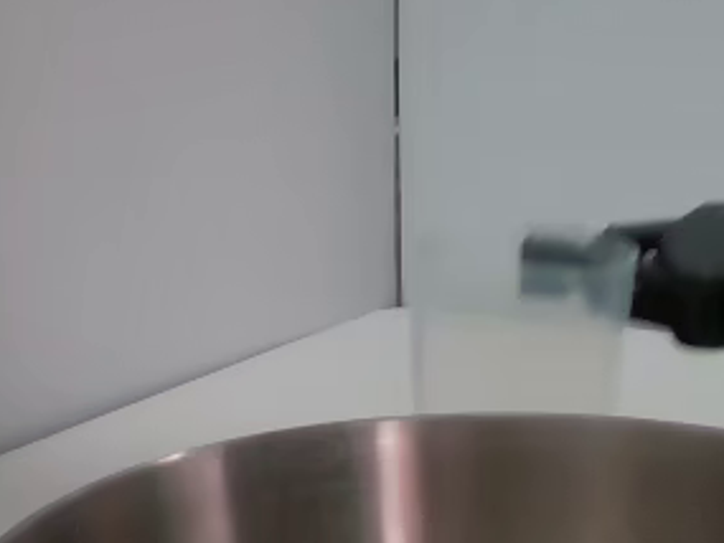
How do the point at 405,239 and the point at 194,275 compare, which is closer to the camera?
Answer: The point at 194,275.
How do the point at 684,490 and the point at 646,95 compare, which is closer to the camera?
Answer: The point at 684,490.
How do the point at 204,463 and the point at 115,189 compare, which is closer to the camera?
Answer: The point at 204,463.
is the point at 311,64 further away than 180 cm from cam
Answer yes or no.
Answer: No.
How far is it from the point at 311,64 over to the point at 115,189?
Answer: 17.6 cm.
